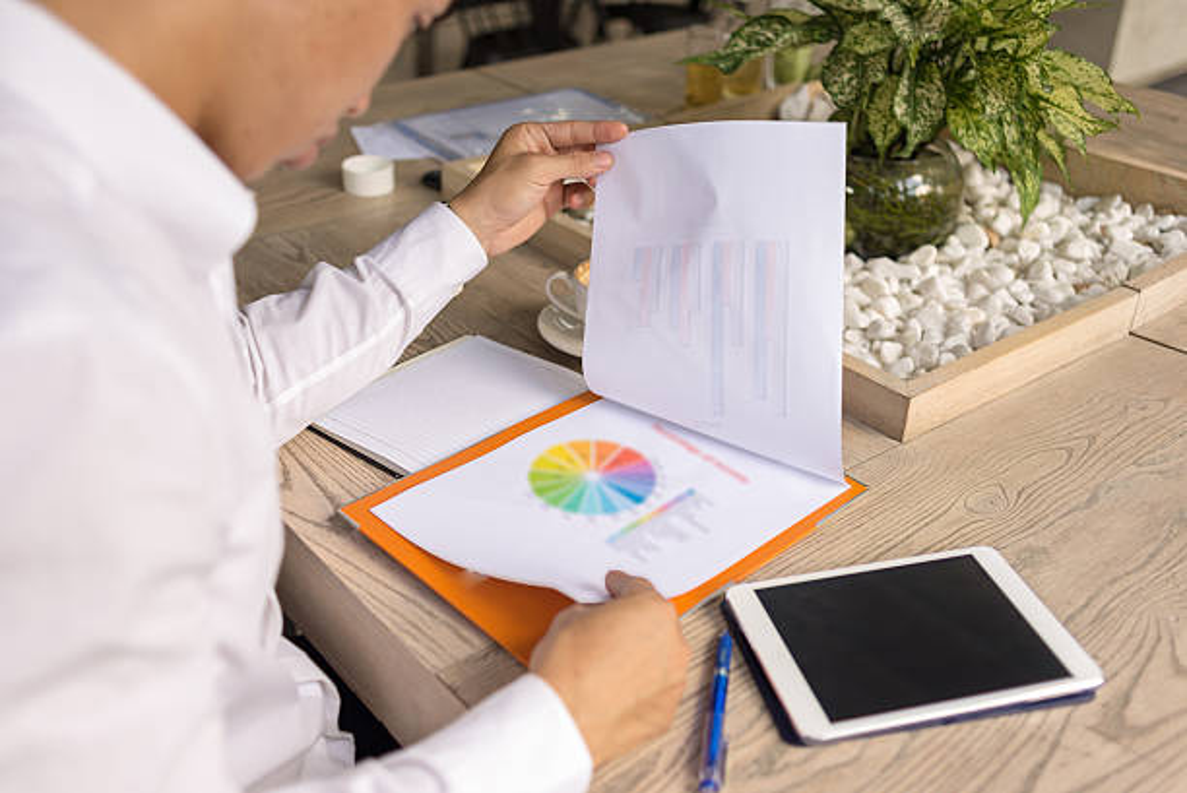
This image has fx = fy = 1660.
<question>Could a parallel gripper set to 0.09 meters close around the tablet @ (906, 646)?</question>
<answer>No</answer>
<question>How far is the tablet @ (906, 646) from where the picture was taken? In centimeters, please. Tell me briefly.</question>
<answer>The distance from the camera to the tablet @ (906, 646) is 107.5 centimeters.</answer>
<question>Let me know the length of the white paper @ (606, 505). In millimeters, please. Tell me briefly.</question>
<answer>The estimated length of the white paper @ (606, 505) is 341 millimeters.</answer>
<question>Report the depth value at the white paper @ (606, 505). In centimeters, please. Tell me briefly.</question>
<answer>The distance from the camera to the white paper @ (606, 505) is 121.1 centimeters.</answer>
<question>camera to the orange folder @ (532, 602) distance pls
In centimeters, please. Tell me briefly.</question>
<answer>The orange folder @ (532, 602) has a depth from the camera of 112.9 centimeters.</answer>
